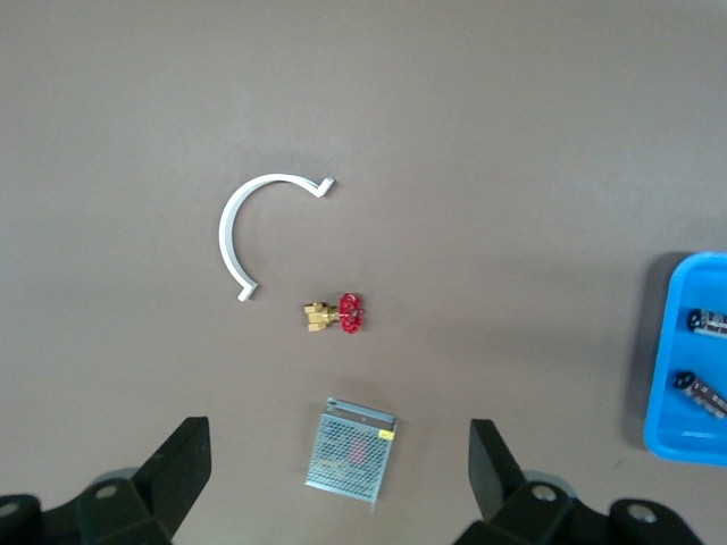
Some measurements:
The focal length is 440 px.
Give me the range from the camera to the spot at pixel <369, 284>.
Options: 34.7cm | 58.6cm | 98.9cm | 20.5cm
58.6cm
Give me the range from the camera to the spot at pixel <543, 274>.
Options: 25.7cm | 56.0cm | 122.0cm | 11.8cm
56.0cm
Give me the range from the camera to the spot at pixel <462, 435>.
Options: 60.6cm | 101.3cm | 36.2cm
60.6cm
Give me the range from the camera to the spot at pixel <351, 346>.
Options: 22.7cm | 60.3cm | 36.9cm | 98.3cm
60.3cm
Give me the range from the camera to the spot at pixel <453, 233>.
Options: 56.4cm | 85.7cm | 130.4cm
56.4cm
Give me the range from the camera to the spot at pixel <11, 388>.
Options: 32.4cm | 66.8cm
66.8cm
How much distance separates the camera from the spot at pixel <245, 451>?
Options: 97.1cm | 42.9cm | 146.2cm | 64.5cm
64.5cm
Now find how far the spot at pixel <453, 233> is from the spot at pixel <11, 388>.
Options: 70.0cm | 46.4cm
70.0cm
